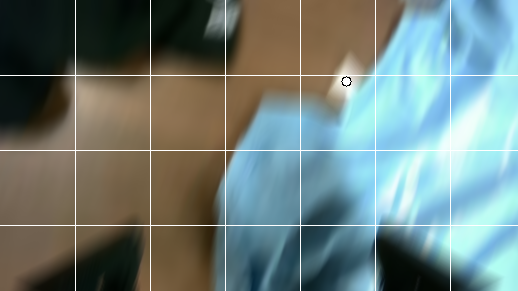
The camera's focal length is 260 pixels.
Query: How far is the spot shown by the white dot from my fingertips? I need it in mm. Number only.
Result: 189
